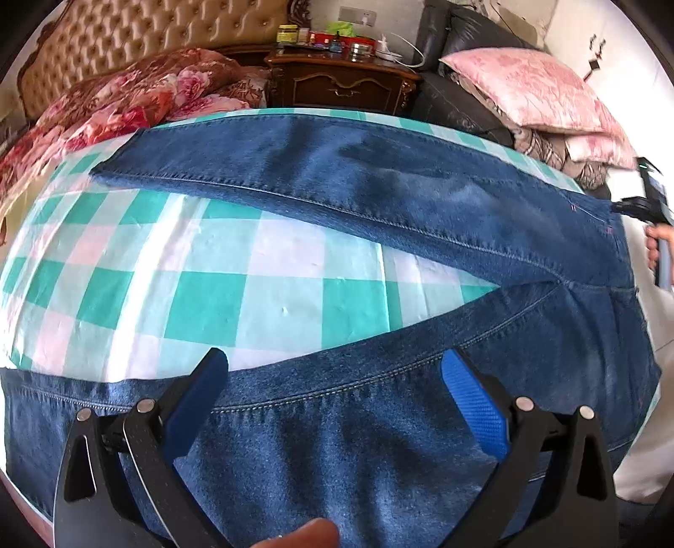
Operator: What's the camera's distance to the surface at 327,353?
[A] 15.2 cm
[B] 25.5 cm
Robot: A
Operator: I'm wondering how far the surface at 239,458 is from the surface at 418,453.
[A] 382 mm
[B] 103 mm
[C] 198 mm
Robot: B
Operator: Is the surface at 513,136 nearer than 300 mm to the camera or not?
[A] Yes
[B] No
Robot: B
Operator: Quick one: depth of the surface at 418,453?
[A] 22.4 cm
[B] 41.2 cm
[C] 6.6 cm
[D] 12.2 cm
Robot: D
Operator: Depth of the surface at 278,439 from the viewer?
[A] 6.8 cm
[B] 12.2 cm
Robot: B
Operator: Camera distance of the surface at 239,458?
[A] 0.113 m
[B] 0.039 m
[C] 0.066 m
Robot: A
